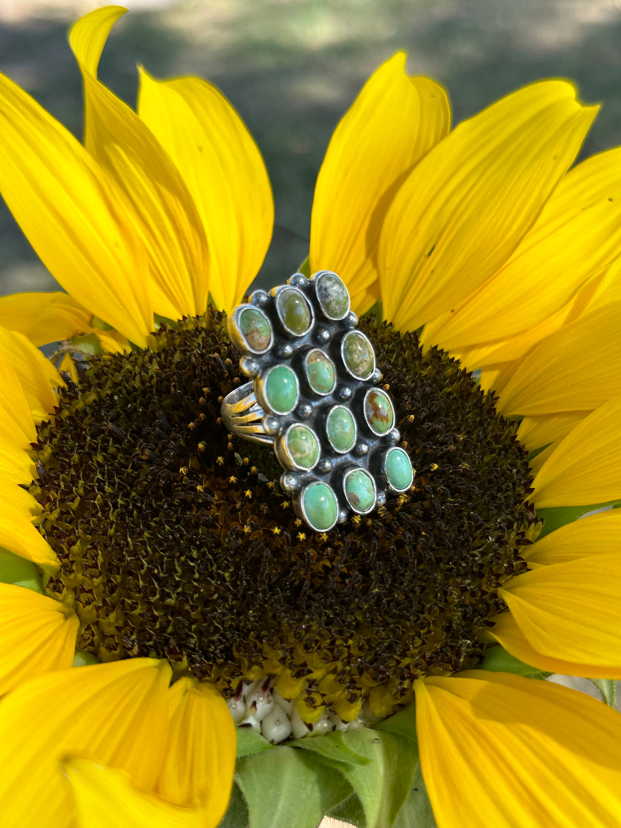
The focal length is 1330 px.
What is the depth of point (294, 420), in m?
0.199
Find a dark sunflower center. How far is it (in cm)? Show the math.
Location: (243, 540)
Edges: (32, 490), (525, 565)
Size in the image = √((525 - 32)² + (565 - 490)²) = 499 px
True size ≈ 7.4 cm
Distance from the camera = focal length × true size / size in the image = 1330 × 7.4 / 499 = 19.7 cm
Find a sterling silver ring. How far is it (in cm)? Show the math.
Location: (315, 399)
Edges: (276, 287), (358, 513)
Size in the image = √((358 - 276)² + (513 - 287)²) = 240 px
True size ≈ 3.6 cm
Distance from the camera = focal length × true size / size in the image = 1330 × 3.6 / 240 = 19.9 cm
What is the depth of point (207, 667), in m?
0.186
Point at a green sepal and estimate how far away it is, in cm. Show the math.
Location: (331, 748)
Edges: (287, 742), (370, 760)
Size in the image = √((370 - 287)² + (760 - 742)²) = 85 px
True size ≈ 1.2 cm
Distance from the camera = focal length × true size / size in the image = 1330 × 1.2 / 85 = 18.8 cm
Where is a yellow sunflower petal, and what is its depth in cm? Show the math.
Location: (144, 180)
Edges: (79, 21), (196, 312)
Size in the image = √((196 - 79)² + (312 - 21)²) = 314 px
True size ≈ 5.4 cm
Distance from the camera = focal length × true size / size in the image = 1330 × 5.4 / 314 = 22.9 cm
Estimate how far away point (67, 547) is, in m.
0.195
